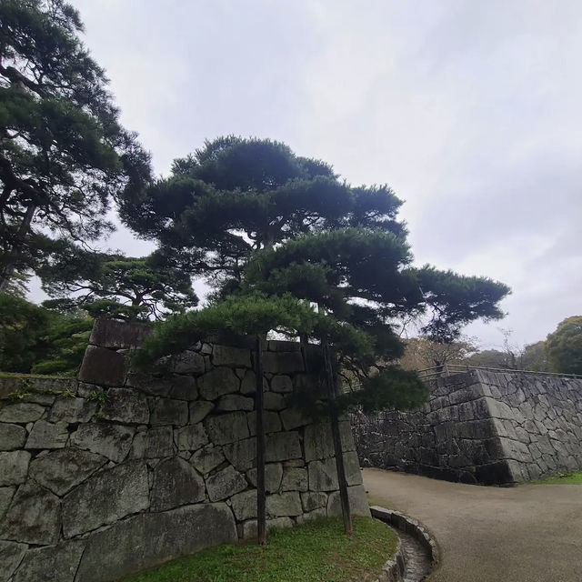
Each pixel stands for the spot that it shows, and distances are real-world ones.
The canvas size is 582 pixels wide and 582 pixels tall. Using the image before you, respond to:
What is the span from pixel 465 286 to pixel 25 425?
219 inches

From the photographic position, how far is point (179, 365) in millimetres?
4199

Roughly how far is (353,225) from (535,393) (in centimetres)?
725

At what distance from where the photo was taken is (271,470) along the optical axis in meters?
4.37

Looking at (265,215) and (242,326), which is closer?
(242,326)

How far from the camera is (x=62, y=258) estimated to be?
5.26 metres

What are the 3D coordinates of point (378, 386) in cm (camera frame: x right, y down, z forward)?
(110, 120, 403)

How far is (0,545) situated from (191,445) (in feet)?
5.77

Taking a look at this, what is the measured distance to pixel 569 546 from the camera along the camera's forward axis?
3.37 meters

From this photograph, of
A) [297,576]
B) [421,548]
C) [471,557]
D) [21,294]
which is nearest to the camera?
[297,576]

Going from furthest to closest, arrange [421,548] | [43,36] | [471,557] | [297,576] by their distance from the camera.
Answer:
[43,36] → [421,548] → [471,557] → [297,576]

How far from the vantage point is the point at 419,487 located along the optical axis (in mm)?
7156

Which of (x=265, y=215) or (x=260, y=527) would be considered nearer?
(x=260, y=527)

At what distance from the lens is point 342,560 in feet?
10.6

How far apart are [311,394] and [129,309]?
186 inches

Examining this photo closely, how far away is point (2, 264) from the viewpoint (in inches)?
185

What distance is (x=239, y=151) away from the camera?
6395 millimetres

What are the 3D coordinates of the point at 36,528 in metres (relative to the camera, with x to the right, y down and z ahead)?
(-2.32, 2.17, 2.92)

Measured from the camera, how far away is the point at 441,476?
314 inches

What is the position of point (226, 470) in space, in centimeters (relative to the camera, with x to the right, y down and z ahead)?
(-81, 228, 406)

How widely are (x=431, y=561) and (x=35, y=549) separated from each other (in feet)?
13.4

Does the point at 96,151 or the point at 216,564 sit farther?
the point at 96,151

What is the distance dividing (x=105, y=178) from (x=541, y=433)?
11.4 m
